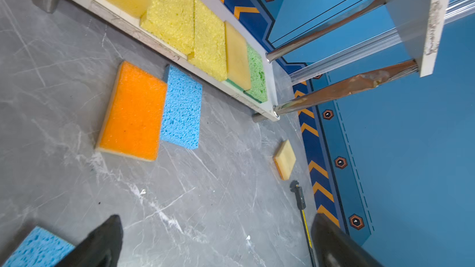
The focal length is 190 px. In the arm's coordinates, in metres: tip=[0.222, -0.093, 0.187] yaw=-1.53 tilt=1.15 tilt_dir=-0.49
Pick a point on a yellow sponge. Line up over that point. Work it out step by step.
Yellow sponge: at (168, 18)
Going straight down, the gripper lands at: (86, 221)
Error right in the image ~ 0.014 m
Error up in the image ~ 0.225 m
Image right, in the arm's axes = (cos(yaw), sin(yaw)) = (cos(-1.53), sin(-1.53)) = (0.041, -0.999)
Image up, in the arm's axes = (-sin(yaw), cos(yaw)) = (0.999, 0.041)
Move = error right * image right + error up * image up = 0.014 * (0.041, -0.999) + 0.225 * (0.999, 0.041) = (0.225, -0.005) m
New position = tip + move = (0.222, -0.093) + (0.225, -0.005) = (0.447, -0.098) m
Distance to move = sqrt(0.225**2 + (-0.005)**2) = 0.225 m
Lined up already (within 0.02 m)? 0.225 >= 0.02, so no
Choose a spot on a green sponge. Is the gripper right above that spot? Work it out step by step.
Green sponge: at (256, 92)
Going straight down, the gripper lands at: (86, 221)
Error right in the image ~ 0.234 m
Error up in the image ~ 0.218 m
Image right, in the arm's axes = (cos(yaw), sin(yaw)) = (cos(-1.53), sin(-1.53)) = (0.041, -0.999)
Image up, in the arm's axes = (-sin(yaw), cos(yaw)) = (0.999, 0.041)
Move = error right * image right + error up * image up = 0.234 * (0.041, -0.999) + 0.218 * (0.999, 0.041) = (0.227, -0.225) m
New position = tip + move = (0.222, -0.093) + (0.227, -0.225) = (0.449, -0.318) m
Distance to move = sqrt(0.227**2 + (-0.225)**2) = 0.320 m
Lined up (within 0.02 m)? 0.320 >= 0.02, so no
